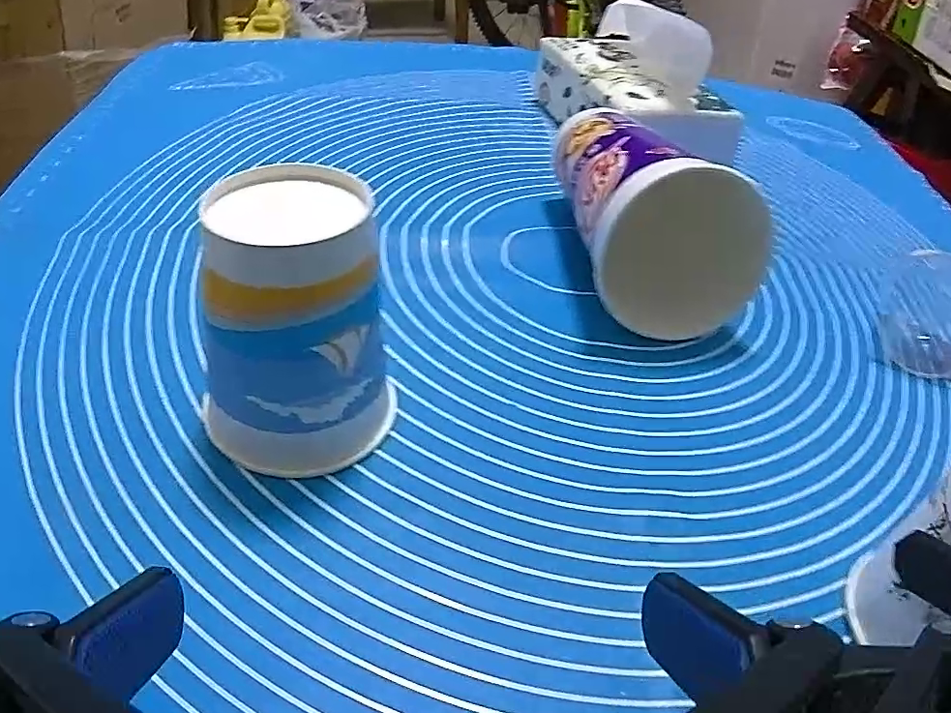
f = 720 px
**Question:** To centre the white paper cup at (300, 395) in the photo, should the white paper cup be slid right or left, as seen from the camera?
**Answer:** Right.

**Question:** Panning which way, left or right, would bring the white paper cup through the centre of the view before it exits?
**Answer:** Left.

